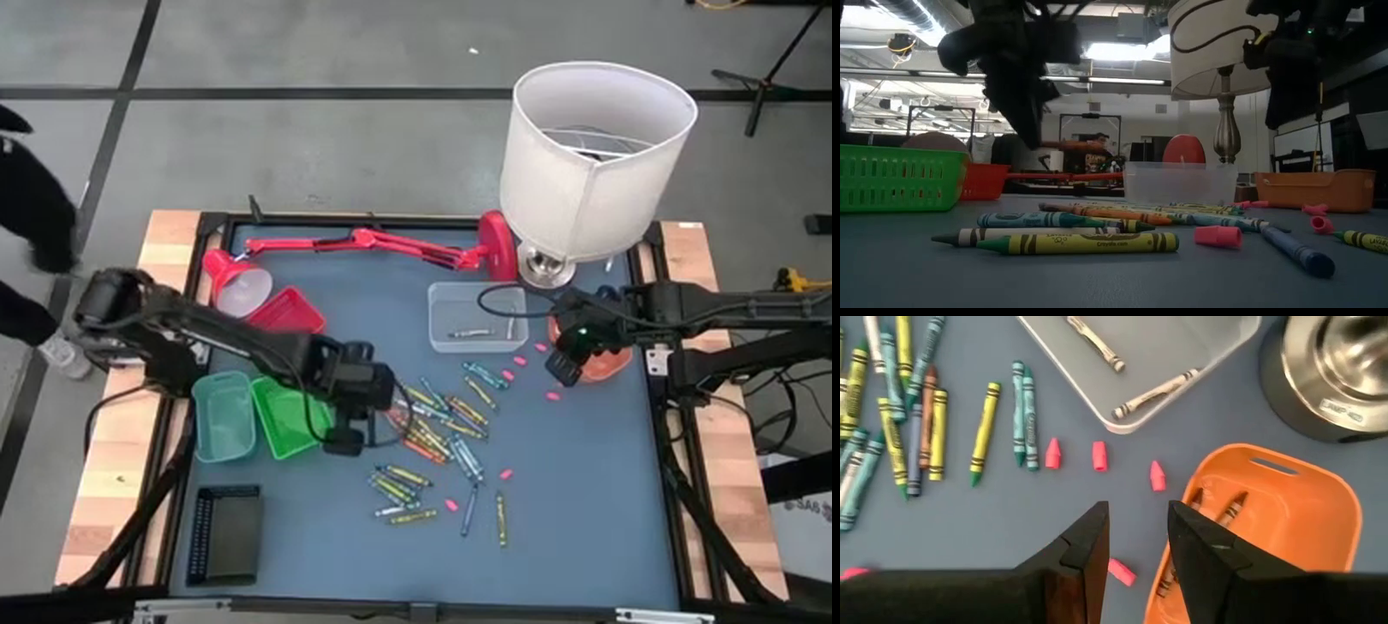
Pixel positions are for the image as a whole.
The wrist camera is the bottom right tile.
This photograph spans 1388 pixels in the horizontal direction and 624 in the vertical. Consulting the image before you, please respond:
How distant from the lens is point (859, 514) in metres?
0.237

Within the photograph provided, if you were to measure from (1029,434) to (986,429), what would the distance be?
0.121ft

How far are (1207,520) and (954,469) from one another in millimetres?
225

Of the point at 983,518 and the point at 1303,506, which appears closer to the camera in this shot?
the point at 1303,506

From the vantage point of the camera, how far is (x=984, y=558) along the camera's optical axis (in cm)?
23.2

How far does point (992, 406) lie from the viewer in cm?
23.7

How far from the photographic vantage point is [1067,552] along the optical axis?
6.6 cm

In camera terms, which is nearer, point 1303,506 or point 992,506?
point 1303,506

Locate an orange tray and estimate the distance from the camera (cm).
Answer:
(1285, 508), 22.4 cm

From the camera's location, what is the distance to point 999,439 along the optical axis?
0.240m

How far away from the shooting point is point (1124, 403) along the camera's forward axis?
0.783 ft

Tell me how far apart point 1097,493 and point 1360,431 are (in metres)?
0.202

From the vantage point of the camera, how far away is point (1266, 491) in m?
0.225

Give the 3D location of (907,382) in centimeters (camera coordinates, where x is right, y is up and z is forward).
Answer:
(-17.9, 7.4, 24.0)

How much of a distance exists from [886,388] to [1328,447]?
1.265 ft

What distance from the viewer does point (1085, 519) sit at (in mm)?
87

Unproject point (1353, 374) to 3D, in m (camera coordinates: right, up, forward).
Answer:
(0.171, 0.067, 0.198)
